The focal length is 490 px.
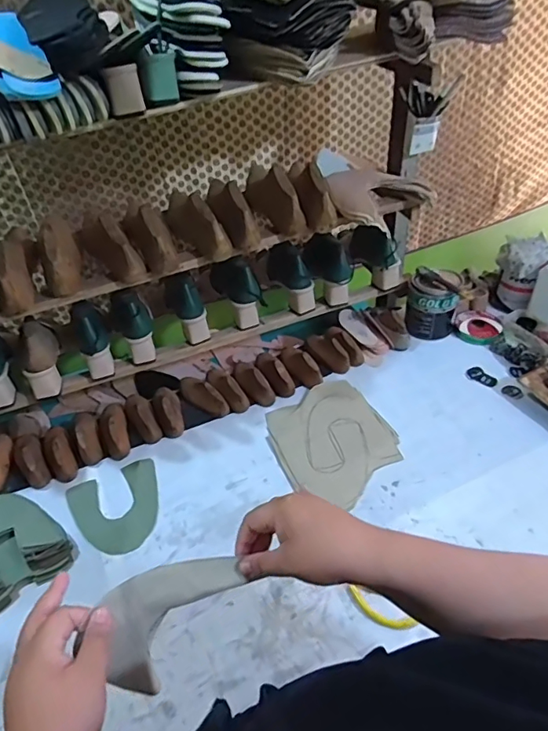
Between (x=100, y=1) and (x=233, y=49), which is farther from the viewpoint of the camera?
(x=100, y=1)

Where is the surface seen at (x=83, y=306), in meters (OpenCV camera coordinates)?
(-0.354, -0.109, 0.896)

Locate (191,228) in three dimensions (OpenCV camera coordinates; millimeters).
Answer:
(-154, -253, 901)

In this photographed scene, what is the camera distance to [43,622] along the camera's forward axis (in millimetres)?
401

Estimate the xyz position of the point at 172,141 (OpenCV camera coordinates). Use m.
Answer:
(-0.223, -0.489, 1.066)

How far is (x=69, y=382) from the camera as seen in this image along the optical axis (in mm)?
946

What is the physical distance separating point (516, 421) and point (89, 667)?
2.735ft

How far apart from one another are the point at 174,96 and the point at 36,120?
0.633 ft

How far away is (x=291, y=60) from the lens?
683 mm

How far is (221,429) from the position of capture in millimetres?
977

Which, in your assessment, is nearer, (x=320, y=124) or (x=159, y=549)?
(x=159, y=549)

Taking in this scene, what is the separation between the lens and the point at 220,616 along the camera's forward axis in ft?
2.306

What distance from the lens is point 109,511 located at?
0.841 meters

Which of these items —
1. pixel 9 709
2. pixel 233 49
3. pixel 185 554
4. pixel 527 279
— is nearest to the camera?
pixel 9 709

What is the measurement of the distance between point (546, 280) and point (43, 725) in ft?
3.690

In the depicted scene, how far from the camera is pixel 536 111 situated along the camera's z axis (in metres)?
1.412

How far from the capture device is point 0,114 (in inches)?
23.83

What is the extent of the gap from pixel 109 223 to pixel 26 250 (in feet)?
0.579

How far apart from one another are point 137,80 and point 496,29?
571 mm

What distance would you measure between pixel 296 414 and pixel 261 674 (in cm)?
46.2

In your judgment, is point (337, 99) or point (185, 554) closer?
point (185, 554)

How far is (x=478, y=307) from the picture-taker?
3.783 feet

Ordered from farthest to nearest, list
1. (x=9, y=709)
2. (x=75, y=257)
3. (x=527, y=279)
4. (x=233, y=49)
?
(x=527, y=279), (x=75, y=257), (x=233, y=49), (x=9, y=709)
